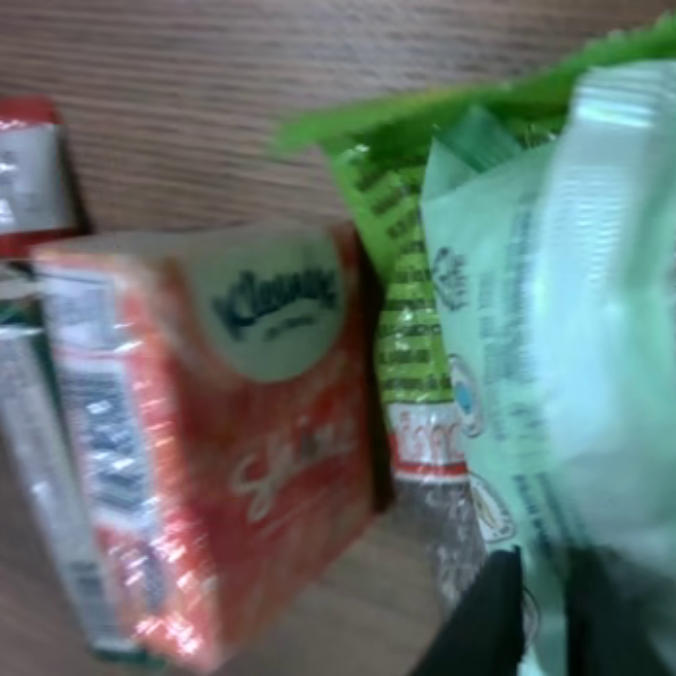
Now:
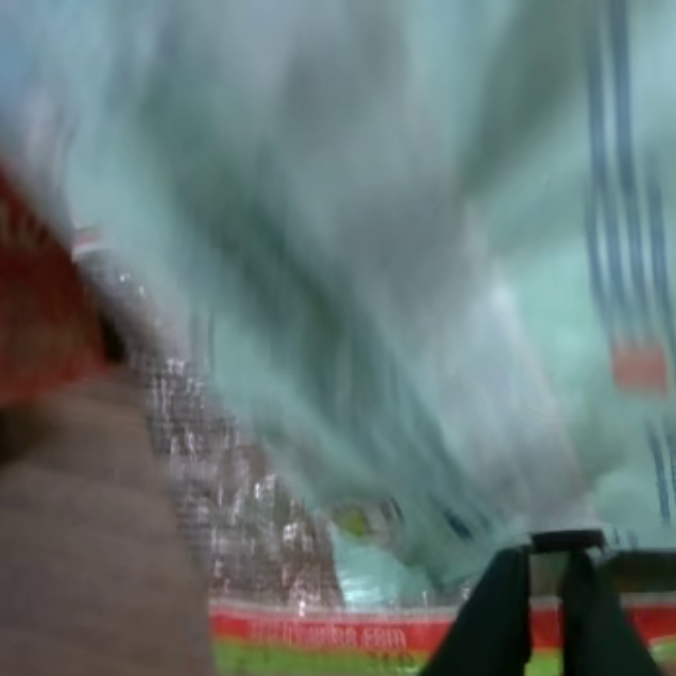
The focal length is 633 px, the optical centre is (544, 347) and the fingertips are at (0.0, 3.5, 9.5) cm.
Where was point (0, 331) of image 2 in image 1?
[326, 523]
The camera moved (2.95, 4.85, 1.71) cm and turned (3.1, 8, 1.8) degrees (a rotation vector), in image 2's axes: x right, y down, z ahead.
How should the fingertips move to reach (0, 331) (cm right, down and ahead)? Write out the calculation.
In image 1: (326, 523)
Lens distortion: small
With the camera's turn undone = (326, 523) rotated by (-3.1, -8, -1.8) degrees = (223, 581)
Shift in y = 581 - 331 = 250 px
Pixels from centre = 581 - 347 = 234 px
Depth = (focal length * move down - pixels from centre * move ahead) / shift = (633 * 4.85 - 234 * 1.71) / 250 = (3070.05 - 400.14) / 250 = 2669.91 / 250 = 10.7 cm
Right of the camera = (x - centre x) * depth / focal length = (0 - 544) * 10.7 / 633 = -9.2 cm
Down from the camera = (y - centre y) * depth / focal length = (331 - 347) * 10.7 / 633 = -0.3 cm
From the fingertips = (right, down, depth) - fingertips = (-9.2, -0.3, 10.7) - (0.0, 3.5, 9.5) = (-9.2, -3.8, 1.2) cm
Between the fingers? no
